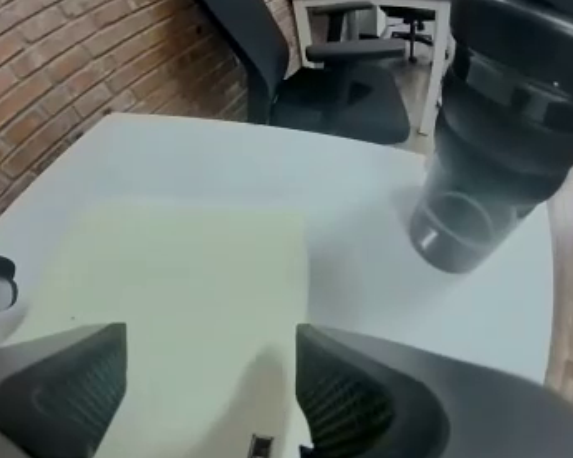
**Along the viewing direction, how far away is the office chair seen at (254, 17)?**
0.707 meters.

**Please tell me the depth of the point at (426, 120) as seen from the camera.**
1.321 meters.

**Compute the norm of the vector from the office chair seen at (254, 17) to the point at (321, 337).**
0.989 meters.

**The point at (442, 191) is how far from the camera?**
0.166 meters.

**Please report the distance between the lens and the point at (401, 68).**
1.873 meters.

**What's the depth to the point at (254, 47)?**
0.683 meters.

